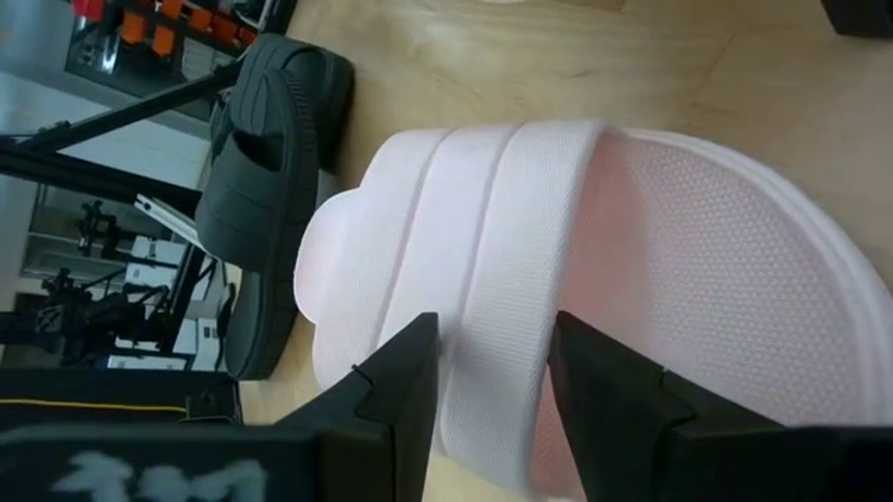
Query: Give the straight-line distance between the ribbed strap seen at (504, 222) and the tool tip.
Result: Around 0.026 meters, I'd say.
